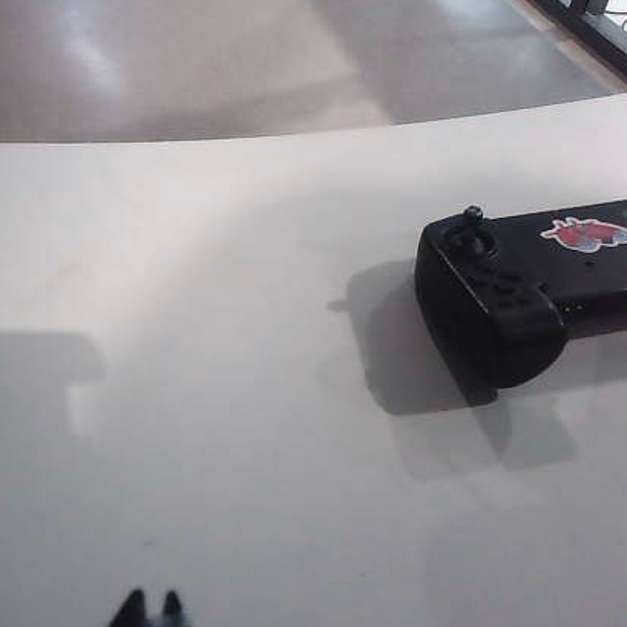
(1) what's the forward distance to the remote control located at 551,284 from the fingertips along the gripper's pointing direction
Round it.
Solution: 0.27 m.
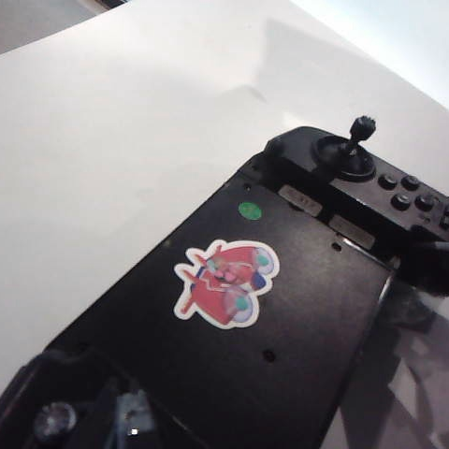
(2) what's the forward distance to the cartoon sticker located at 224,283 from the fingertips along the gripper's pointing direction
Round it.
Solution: 0.06 m.
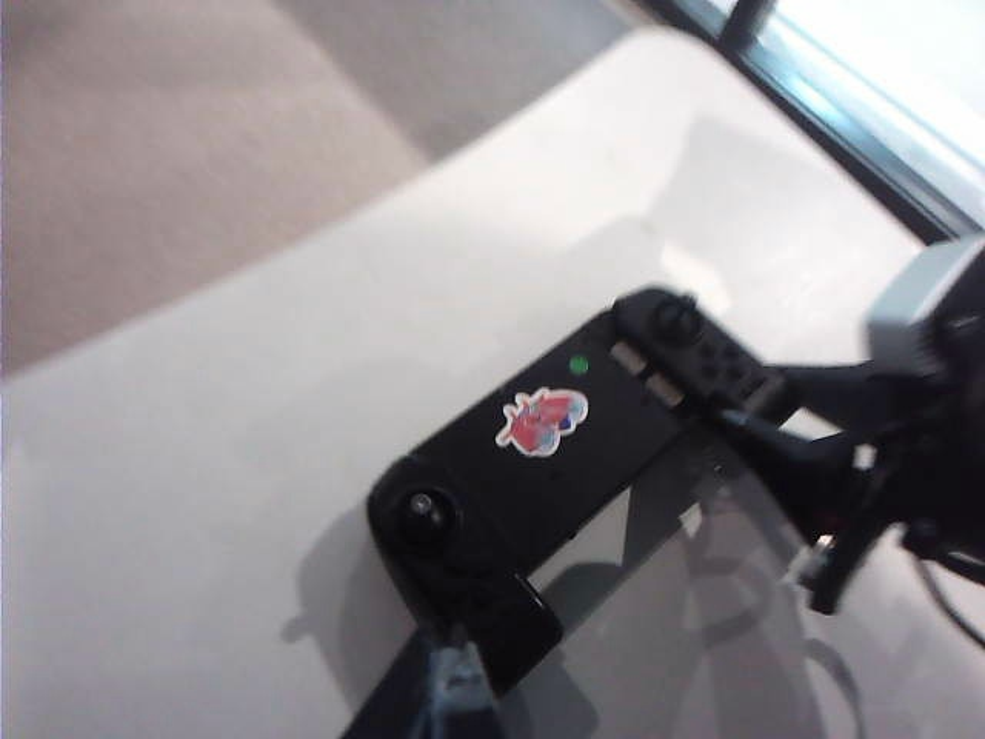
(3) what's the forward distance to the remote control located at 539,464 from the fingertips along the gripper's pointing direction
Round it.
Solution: 0.21 m.
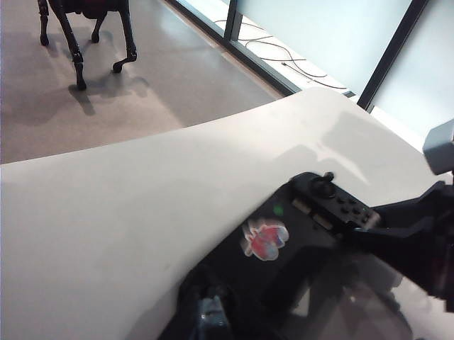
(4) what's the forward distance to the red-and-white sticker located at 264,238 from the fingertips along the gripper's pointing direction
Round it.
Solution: 0.18 m.
